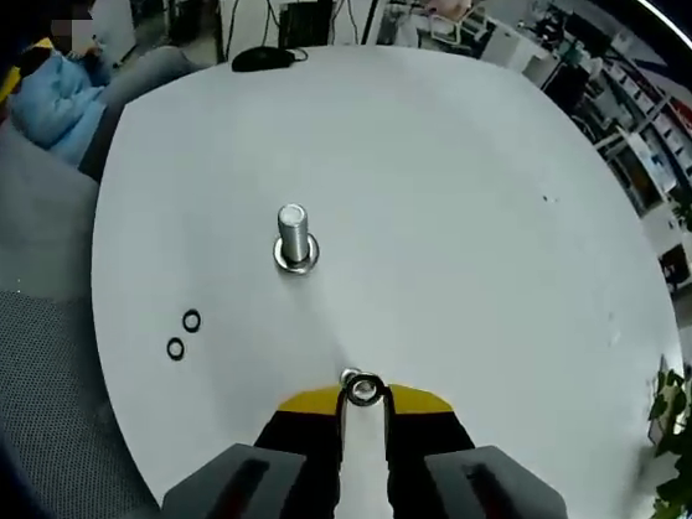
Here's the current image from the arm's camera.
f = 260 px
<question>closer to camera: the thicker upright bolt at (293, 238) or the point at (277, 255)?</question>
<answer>thicker upright bolt at (293, 238)</answer>
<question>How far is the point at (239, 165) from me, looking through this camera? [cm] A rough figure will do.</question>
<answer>25</answer>
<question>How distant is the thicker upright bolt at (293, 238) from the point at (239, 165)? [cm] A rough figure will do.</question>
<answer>15</answer>
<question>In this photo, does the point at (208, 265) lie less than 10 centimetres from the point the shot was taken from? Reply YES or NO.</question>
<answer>NO</answer>
